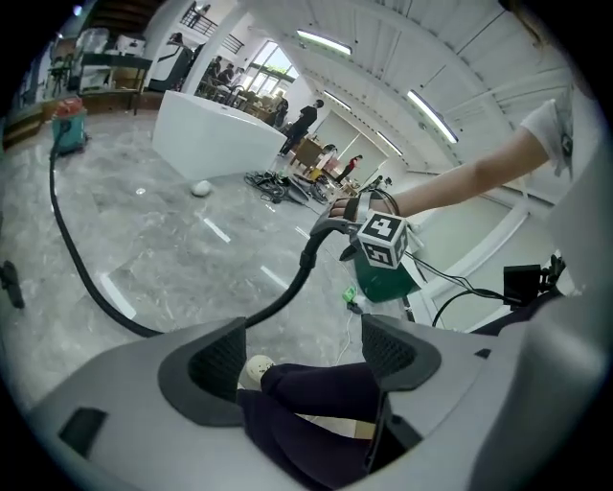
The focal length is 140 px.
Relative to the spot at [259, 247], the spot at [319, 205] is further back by 1.34 m.
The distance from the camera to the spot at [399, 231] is 0.21 m.
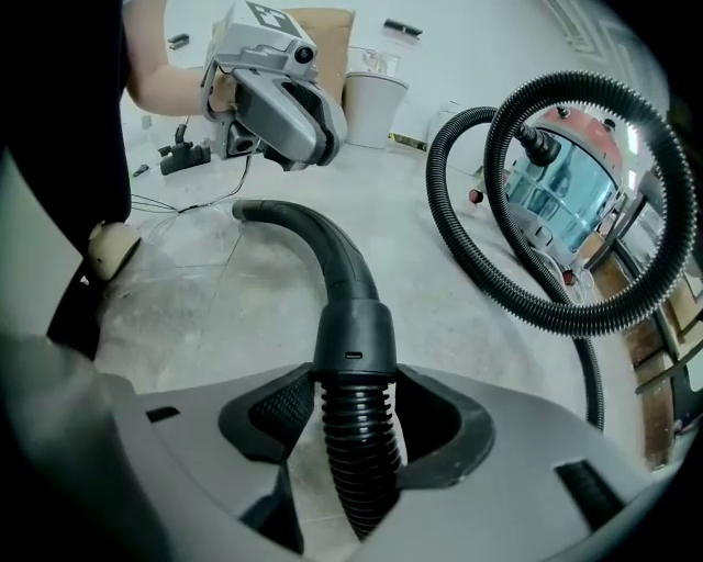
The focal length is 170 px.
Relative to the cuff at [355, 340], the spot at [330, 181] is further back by 0.28 m.
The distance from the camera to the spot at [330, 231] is 0.13 m.
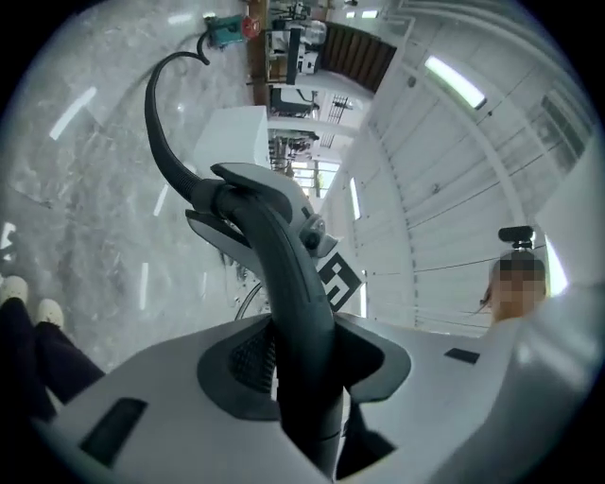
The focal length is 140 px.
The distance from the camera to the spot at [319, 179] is 5.50 m.
